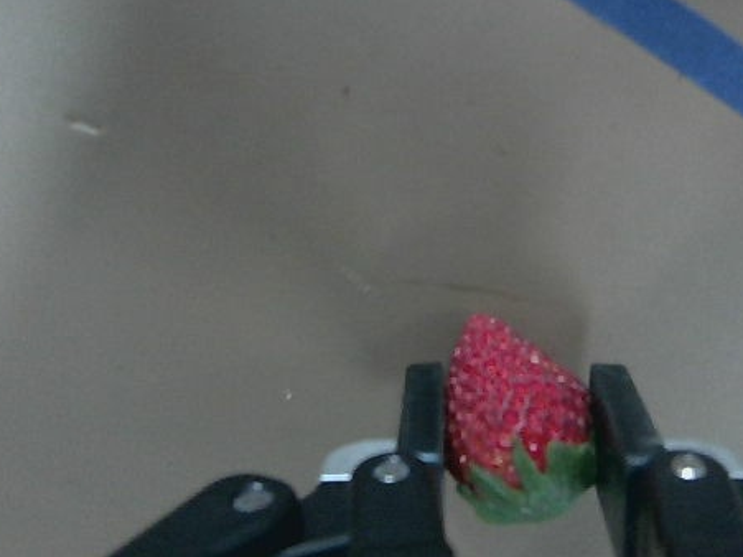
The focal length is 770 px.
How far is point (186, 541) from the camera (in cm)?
9.7
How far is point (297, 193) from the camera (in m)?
0.149
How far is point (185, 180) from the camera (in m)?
0.149
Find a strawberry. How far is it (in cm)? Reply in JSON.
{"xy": [514, 417], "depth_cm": 13.9}
